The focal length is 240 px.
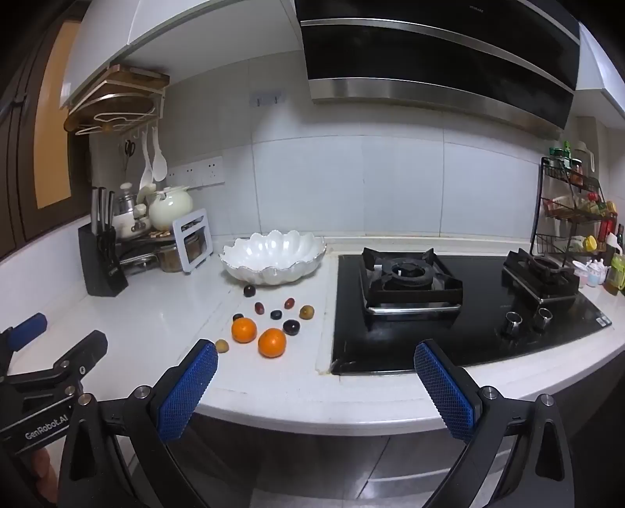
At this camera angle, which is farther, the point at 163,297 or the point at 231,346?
the point at 163,297

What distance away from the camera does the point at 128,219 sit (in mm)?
612

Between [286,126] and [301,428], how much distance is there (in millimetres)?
735

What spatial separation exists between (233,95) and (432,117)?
2.045 ft

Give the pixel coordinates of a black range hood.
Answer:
(437, 58)

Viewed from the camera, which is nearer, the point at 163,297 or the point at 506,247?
the point at 163,297

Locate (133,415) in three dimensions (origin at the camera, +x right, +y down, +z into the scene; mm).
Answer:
(-56, 46, 48)

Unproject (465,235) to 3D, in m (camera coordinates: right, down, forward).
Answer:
(0.512, -0.112, 0.709)

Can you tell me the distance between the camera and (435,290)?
16.68 inches

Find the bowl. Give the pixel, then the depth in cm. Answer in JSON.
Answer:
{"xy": [273, 256], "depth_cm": 71.8}

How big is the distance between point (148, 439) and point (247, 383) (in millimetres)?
298

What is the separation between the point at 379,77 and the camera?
0.444 metres

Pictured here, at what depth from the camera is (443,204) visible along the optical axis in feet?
2.220

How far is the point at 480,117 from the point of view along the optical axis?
1.722ft

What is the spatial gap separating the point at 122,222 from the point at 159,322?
0.437m

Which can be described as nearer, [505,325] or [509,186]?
[505,325]

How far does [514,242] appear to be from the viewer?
672 millimetres

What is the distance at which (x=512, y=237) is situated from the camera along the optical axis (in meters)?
0.681

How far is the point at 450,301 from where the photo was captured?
0.425m
